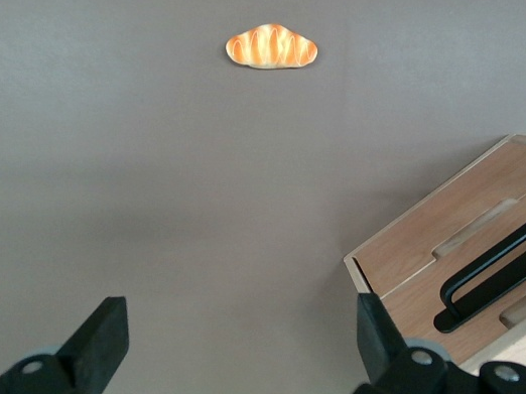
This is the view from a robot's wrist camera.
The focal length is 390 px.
Along the gripper's forward direction, how far do the fingertips have left to the top drawer at (469, 239), in centimetres? Just the number.
Answer:
28.4
Does the top drawer at (469, 239) appear on the right-hand side relative to the gripper?
Answer:
Yep.
